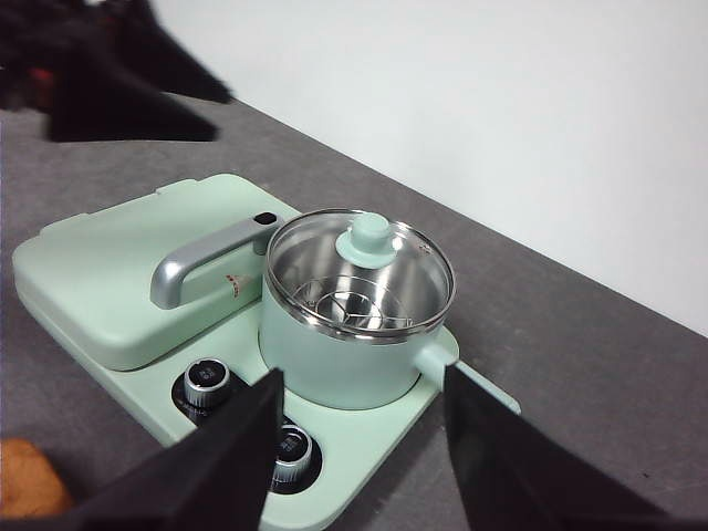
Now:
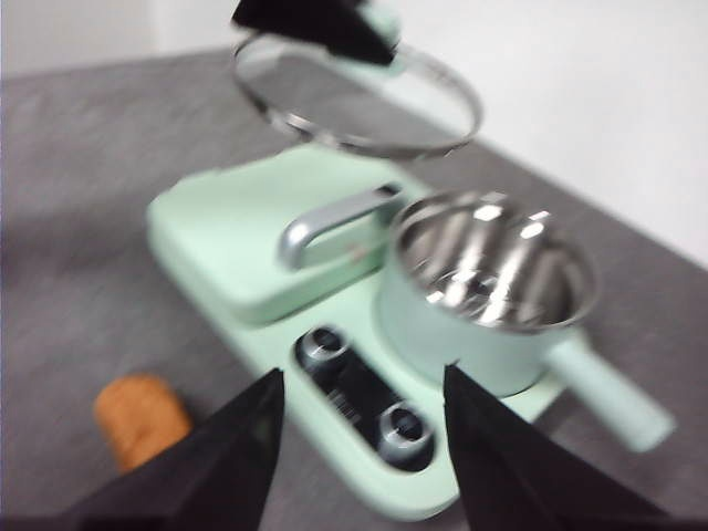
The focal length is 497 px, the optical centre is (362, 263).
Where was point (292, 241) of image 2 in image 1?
[166, 278]
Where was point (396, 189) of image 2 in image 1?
[272, 217]
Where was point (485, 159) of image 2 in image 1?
[365, 184]
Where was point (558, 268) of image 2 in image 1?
[423, 275]
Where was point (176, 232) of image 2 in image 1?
[39, 282]
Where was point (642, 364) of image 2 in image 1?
[513, 357]
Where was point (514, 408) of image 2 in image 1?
[397, 413]
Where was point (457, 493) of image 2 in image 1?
[346, 502]
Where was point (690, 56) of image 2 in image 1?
[526, 83]
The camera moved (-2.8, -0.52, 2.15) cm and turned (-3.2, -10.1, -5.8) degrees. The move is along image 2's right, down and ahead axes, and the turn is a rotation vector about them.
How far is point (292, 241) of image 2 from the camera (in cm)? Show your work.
In image 1: (166, 278)
Lens distortion: small
With the camera's turn undone = (166, 278) rotated by (3.2, 10.1, 5.8) degrees = (262, 236)
Shift in x = 262 - 292 = -30 px
Pixels from centre = 262 - 362 = -100 px
Depth = (focal length × move right - pixels from centre × move ahead) / shift = (497 × (-2.8) - (-100) × 2.15) / (-30) = (-1391.6 - (-215)) / (-30) = -1176.6 / (-30) = 39.2 cm
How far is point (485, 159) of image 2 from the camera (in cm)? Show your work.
In image 1: (365, 184)
Lens distortion: small
With the camera's turn undone = (365, 184) rotated by (3.2, 10.1, 5.8) degrees = (464, 159)
Shift in x = 464 - 485 = -21 px
Pixels from centre = 464 - 362 = 102 px
Depth = (focal length × move right - pixels from centre × move ahead) / shift = (497 × (-2.8) - 102 × 2.15) / (-21) = (-1391.6 - 219.3) / (-21) = -1610.9 / (-21) = 76.7 cm
